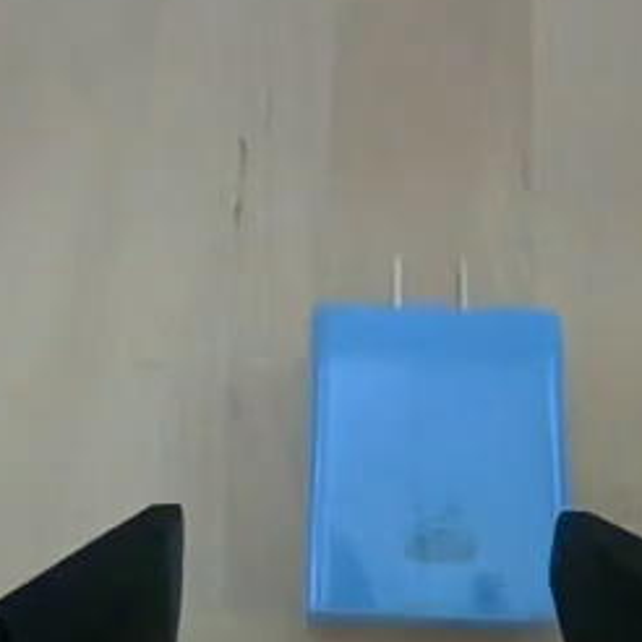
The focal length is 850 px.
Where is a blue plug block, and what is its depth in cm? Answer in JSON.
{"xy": [437, 465], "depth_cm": 14.6}
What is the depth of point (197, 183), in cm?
19.6
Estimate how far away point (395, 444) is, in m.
0.15
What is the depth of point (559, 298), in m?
0.18
